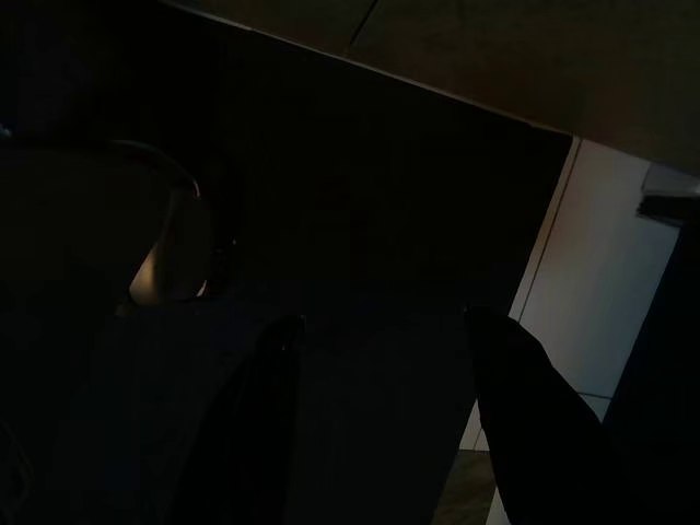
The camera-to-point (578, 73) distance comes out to 0.363m.
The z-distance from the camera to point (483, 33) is 0.334m.
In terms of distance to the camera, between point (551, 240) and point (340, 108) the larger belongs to point (551, 240).
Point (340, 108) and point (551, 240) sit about 0.398m from each other.
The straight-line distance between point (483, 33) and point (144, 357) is 0.602m.
